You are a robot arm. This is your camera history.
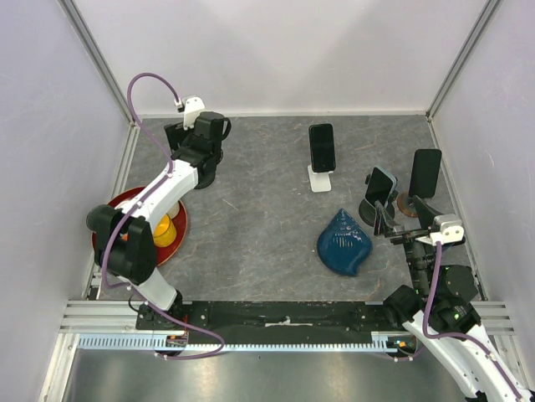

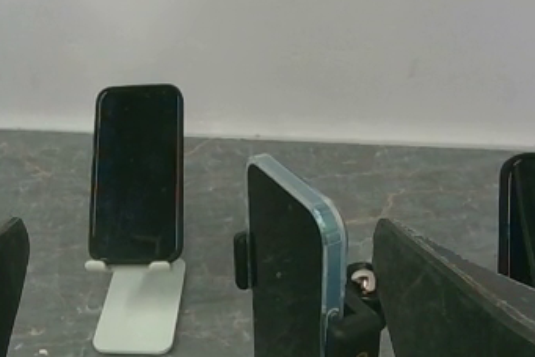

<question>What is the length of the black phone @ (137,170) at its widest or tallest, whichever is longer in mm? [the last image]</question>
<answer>146</answer>
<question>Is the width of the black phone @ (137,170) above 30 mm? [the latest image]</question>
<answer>Yes.</answer>
